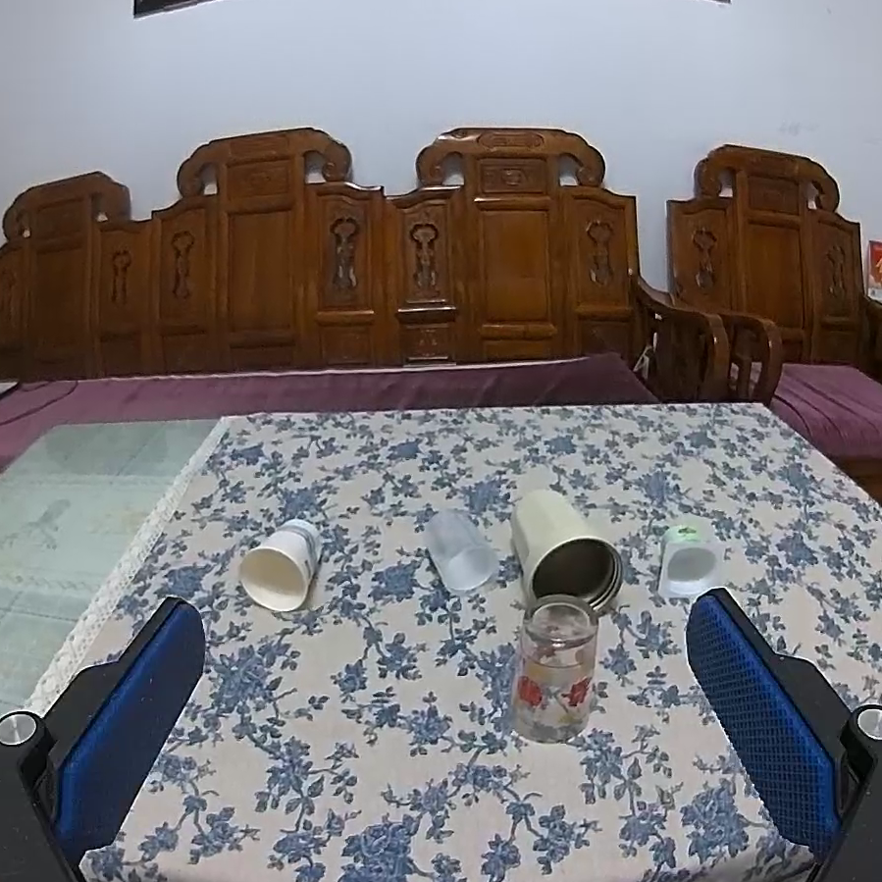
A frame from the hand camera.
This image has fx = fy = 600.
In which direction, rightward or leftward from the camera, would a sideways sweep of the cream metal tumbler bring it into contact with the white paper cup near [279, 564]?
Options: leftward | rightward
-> leftward
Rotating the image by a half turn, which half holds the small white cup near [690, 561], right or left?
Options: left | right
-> left
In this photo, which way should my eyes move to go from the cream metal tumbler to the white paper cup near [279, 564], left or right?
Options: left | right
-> left
